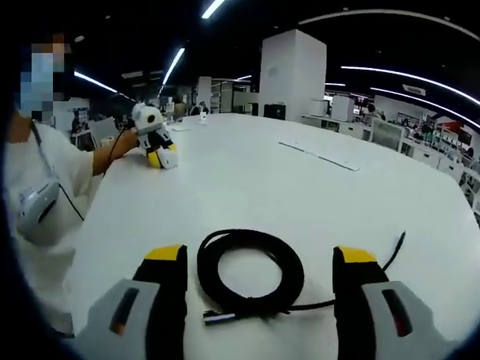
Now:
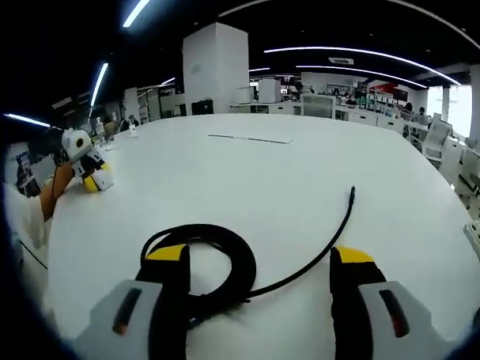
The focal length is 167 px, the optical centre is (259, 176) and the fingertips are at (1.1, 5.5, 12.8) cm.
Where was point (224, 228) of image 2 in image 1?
[281, 240]
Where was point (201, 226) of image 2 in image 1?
[260, 234]
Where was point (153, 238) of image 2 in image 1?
[213, 235]
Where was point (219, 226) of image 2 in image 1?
[276, 237]
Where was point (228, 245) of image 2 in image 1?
[281, 257]
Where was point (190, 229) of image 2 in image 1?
[249, 234]
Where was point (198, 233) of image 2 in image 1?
[256, 240]
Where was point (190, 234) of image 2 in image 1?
[248, 239]
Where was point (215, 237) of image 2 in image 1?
[271, 247]
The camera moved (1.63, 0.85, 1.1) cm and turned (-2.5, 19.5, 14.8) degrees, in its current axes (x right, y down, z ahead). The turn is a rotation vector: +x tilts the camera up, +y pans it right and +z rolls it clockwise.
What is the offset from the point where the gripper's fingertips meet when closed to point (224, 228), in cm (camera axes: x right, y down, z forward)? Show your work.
Match in image 1: (281, 240)
Lens distortion: too large to triangulate
Estimated depth ≈ 15.4 cm
Right of the camera ≈ -3.4 cm
Down from the camera ≈ 5.0 cm
Offset = (right, down, depth) - fingertips = (-3.4, 5.0, 15.4) - (1.1, 5.5, 12.8) = (-4.5, -0.5, 2.6) cm
Between the fingers? no
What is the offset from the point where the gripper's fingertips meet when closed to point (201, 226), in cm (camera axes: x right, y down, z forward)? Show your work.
Match in image 1: (260, 234)
Lens distortion: too large to triangulate
Estimated depth ≈ 15.3 cm
Right of the camera ≈ -5.8 cm
Down from the camera ≈ 4.9 cm
Offset = (right, down, depth) - fingertips = (-5.8, 4.9, 15.3) - (1.1, 5.5, 12.8) = (-6.9, -0.6, 2.5) cm
Between the fingers? no
